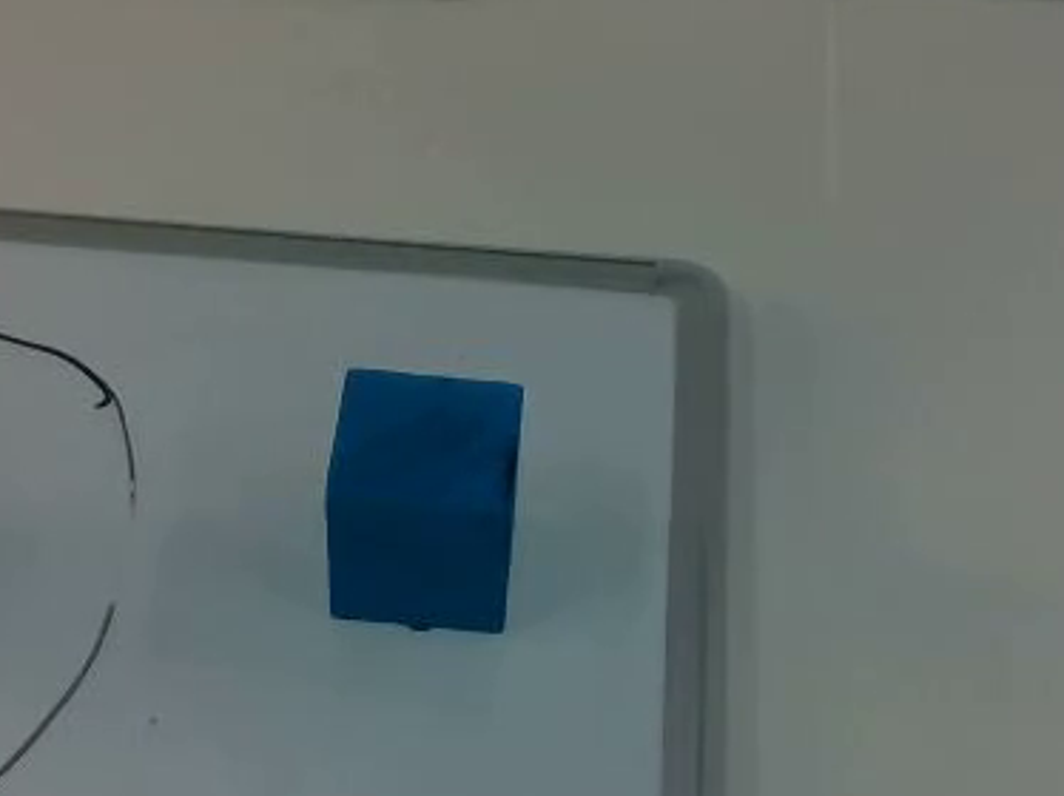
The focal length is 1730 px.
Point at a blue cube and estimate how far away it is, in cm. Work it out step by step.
Location: (425, 498)
Opposite edges: (408, 626), (433, 377)
Apparent span = √((433 - 408)² + (626 - 377)²) = 250 px
Actual span ≈ 6.8 cm
Distance from the camera = focal length × actual span / apparent span = 1730 × 6.8 / 250 = 47.1 cm
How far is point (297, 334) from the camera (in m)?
0.559
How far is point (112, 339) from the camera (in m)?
0.554
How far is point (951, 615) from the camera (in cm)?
49.3
